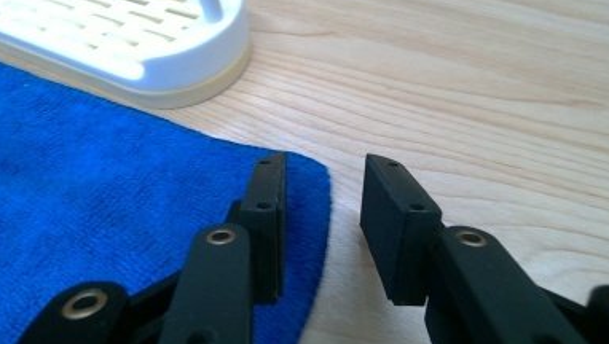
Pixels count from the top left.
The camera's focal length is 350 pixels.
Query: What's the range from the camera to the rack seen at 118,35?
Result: about 14.7 cm
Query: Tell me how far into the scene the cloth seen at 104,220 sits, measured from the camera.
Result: about 11.6 cm
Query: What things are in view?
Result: Blue cloth, white slotted rack, wooden surface, black gripper
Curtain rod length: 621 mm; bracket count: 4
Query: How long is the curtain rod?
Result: 621 mm
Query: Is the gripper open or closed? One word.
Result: Open
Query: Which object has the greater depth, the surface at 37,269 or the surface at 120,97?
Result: the surface at 120,97
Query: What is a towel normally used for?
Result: Drying or wiping things
